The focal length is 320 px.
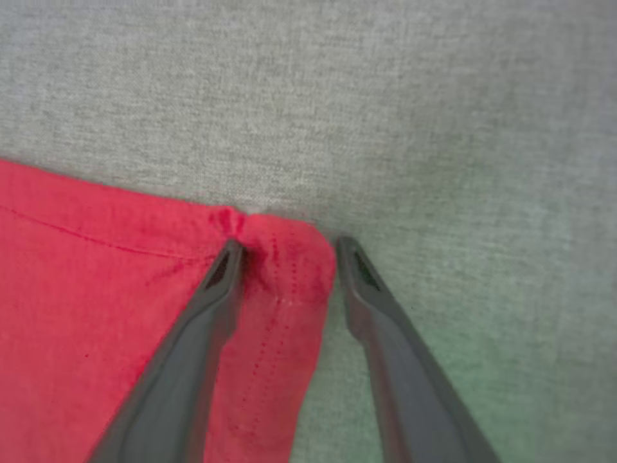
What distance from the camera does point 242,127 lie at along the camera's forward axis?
0.299ft

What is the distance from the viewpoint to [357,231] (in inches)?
3.58

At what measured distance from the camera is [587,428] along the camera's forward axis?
9.2cm

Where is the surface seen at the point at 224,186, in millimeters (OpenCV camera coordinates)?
(-25, -14, 92)

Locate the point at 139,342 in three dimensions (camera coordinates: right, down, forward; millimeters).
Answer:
(-56, 37, 100)

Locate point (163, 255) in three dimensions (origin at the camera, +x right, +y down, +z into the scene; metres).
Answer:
(-0.046, 0.008, 0.097)

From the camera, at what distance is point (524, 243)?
0.290 feet

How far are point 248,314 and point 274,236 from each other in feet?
0.086

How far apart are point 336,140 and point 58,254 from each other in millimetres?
100

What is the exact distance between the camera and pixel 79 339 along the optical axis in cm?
10.1

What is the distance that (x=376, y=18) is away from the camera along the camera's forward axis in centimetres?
8.7

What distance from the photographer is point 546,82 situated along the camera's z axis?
0.086 meters

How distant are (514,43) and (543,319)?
0.249 feet

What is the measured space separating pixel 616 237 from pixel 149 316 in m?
0.139

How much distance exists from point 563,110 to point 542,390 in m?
0.078

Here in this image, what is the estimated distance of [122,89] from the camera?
9.3 cm

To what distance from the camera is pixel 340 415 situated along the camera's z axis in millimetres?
96

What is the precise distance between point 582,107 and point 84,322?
0.164m
